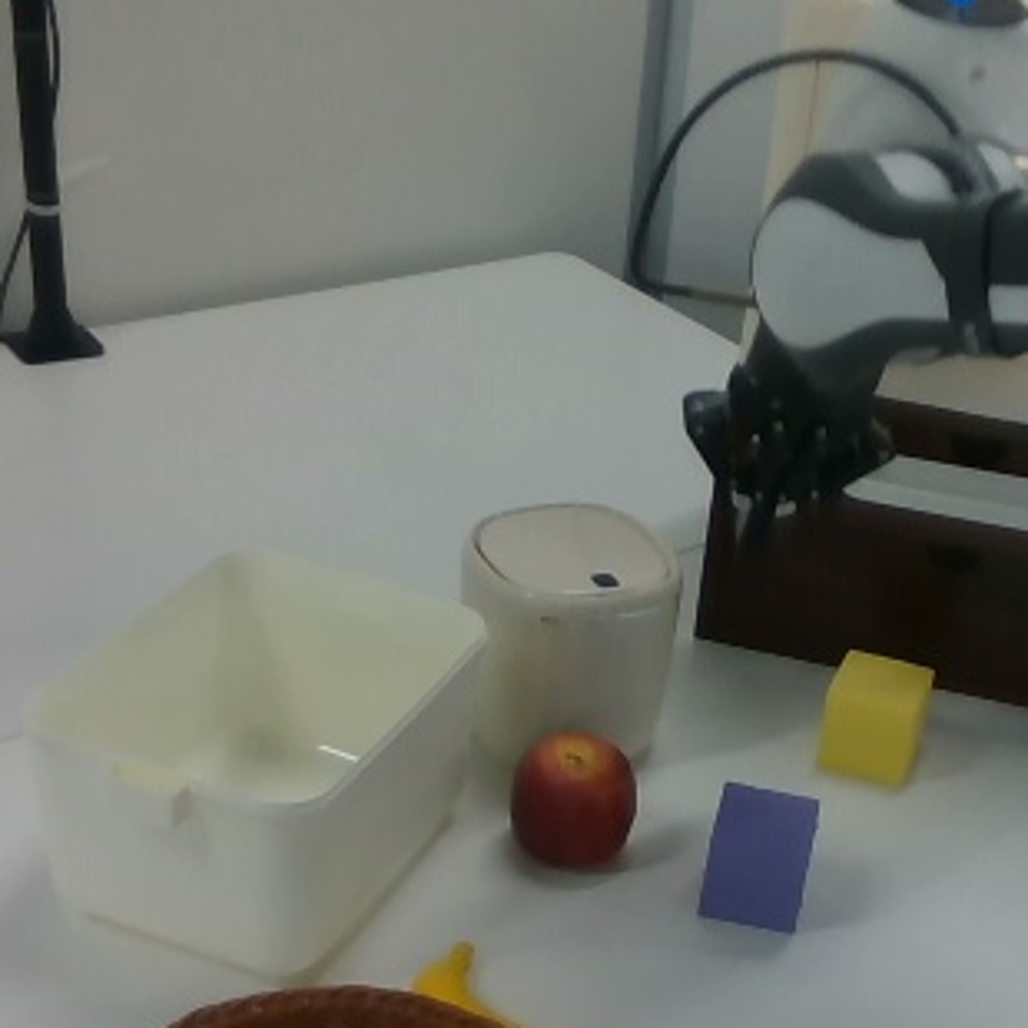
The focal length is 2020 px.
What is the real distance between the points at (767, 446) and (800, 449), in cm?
2.1
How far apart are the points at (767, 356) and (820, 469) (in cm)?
11.2
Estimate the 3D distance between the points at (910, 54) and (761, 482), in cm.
29.2
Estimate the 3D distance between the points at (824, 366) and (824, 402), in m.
0.170
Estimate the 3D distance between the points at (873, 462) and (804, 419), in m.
0.054
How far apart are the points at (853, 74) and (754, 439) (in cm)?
23.6
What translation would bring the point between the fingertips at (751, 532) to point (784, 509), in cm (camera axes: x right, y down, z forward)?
1.8, -1.1, -2.4
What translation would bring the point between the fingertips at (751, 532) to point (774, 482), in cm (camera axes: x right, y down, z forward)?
1.2, -2.6, -2.8
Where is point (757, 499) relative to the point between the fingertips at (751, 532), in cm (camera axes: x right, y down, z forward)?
0.1, -1.5, -3.8
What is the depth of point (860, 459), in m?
1.165
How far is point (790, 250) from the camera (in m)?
0.901
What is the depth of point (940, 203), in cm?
85.0
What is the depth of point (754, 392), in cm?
112.5
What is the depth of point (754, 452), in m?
1.166
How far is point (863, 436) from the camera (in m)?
1.160
